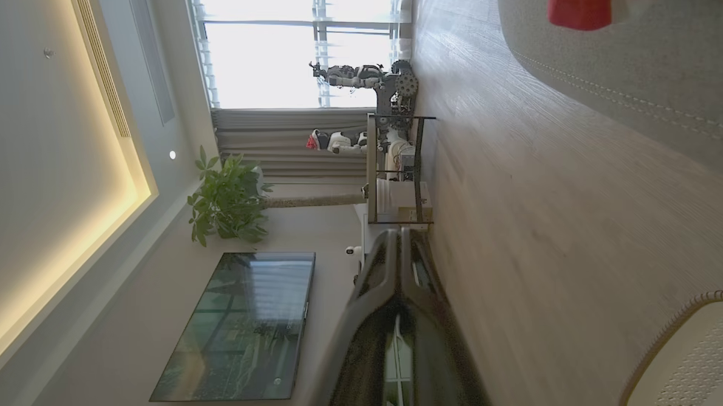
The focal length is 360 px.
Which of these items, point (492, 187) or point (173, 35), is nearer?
point (492, 187)

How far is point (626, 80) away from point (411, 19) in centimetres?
345.4

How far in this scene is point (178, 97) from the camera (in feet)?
13.420

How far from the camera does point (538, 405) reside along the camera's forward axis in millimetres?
1050

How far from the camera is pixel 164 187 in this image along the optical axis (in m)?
3.880

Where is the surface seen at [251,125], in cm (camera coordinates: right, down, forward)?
(-115.5, -82.7, 394.5)

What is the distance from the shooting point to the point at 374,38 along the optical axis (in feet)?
11.766

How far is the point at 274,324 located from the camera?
7.814 ft

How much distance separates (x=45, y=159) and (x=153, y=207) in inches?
37.32

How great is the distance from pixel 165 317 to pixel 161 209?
1.439m

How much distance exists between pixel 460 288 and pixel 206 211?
2.297m

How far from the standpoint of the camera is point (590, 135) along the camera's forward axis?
2.390ft

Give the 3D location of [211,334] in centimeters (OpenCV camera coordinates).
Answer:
(-90.4, 79.5, 236.1)

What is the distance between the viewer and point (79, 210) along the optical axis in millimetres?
2997

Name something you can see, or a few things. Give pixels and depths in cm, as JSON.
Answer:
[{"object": "plant", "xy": [227, 199], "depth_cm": 319.6}, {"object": "television", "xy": [238, 325], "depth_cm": 239.9}]

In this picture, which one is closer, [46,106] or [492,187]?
[492,187]

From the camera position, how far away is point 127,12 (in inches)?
135.42

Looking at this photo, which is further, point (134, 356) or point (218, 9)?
point (218, 9)
